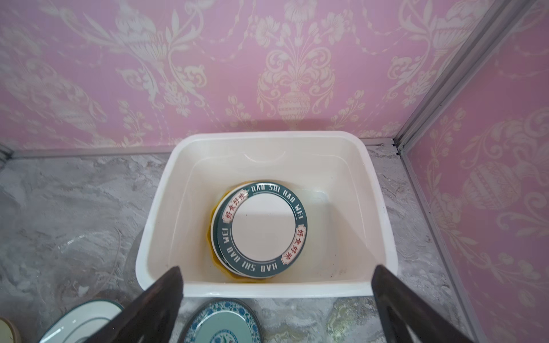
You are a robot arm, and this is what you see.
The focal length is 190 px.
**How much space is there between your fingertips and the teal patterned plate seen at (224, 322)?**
I estimate 13.6 in.

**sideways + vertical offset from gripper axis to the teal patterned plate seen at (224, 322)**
The gripper should go 3.6 in left and 12.0 in down.

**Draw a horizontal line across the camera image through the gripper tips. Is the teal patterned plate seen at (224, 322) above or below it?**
In the camera image, the teal patterned plate seen at (224, 322) is below the gripper tips.

